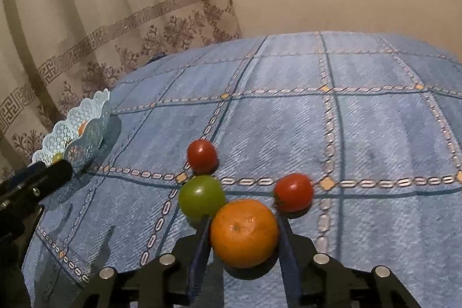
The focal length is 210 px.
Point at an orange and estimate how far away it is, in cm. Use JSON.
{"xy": [245, 226], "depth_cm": 10.1}
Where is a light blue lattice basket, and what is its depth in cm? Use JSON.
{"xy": [79, 150], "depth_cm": 20.4}
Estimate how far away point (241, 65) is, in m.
0.312
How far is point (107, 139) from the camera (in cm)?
27.8
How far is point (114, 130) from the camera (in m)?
0.291
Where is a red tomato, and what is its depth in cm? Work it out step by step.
Location: (293, 193)
Edges: (274, 197), (312, 188)
Size in the image = sqrt((312 - 274)^2 + (197 - 188)^2) = 39 px
True size ≈ 2.5 cm
Depth = focal length * true size / size in the image = 210 * 2.5 / 39 = 13.5 cm
